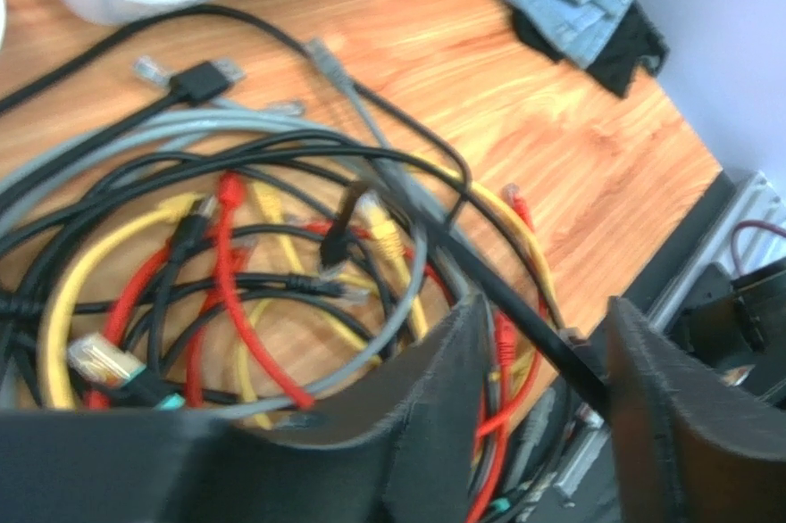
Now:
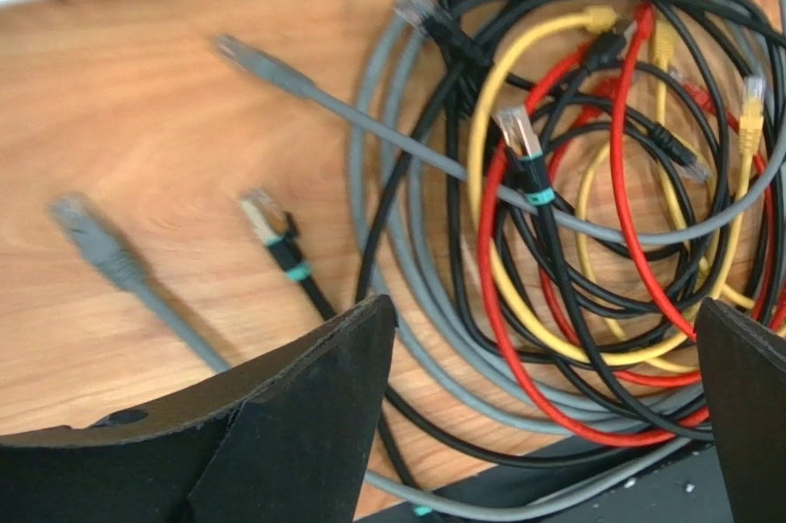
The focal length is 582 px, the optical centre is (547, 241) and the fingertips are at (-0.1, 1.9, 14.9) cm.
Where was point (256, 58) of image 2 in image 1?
out of view
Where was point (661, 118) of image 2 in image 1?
[296, 265]
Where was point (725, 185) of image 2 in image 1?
[389, 293]
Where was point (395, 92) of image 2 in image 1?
out of view
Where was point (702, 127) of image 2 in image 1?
[346, 253]
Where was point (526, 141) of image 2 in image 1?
[117, 366]
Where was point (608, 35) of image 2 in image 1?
[188, 219]
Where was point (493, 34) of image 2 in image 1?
[41, 271]
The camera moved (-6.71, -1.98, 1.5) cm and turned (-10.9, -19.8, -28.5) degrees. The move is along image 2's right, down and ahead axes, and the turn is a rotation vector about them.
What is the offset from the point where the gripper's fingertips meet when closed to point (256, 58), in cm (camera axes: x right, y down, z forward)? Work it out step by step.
Same point in image 1: out of view, so can't triangulate
Depth ≈ 25.1 cm
Right of the camera ≈ -12.7 cm
Down from the camera ≈ -8.0 cm
Offset = (right, down, depth) − fingertips = (-12.7, -8.0, 25.1) − (-0.1, 1.9, 14.9) = (-12.6, -9.9, 10.2) cm
Would closing now pinch that exact spot? no
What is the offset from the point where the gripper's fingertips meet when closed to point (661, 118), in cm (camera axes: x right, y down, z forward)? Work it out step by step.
Same point in image 1: (296, 265)
Lens distortion: small
Corrected for the turn = (296, 265) rotated by (10.9, 19.8, 28.5) degrees = (545, 90)
Disparity in x = 545 − 661 = -116 px
Pixels from centre = 545 − 547 = -2 px
Depth = (focal length × move right − pixels from centre × move ahead) / disparity = (582 × (-6.71) − (-2) × 1.5) / (-116) = (-3905.22 − (-3)) / (-116) = -3902.22 / (-116) = 33.6 cm
Right of the camera = (x − centre x) × depth / focal length = (661 − 547) × 33.6 / 582 = 6.6 cm
Down from the camera = (y − centre y) × depth / focal length = (118 − 241) × 33.6 / 582 = -7.1 cm
Offset = (right, down, depth) − fingertips = (6.6, -7.1, 33.6) − (-0.1, 1.9, 14.9) = (6.7, -9.0, 18.7) cm
Would closing now pinch that exact spot? no
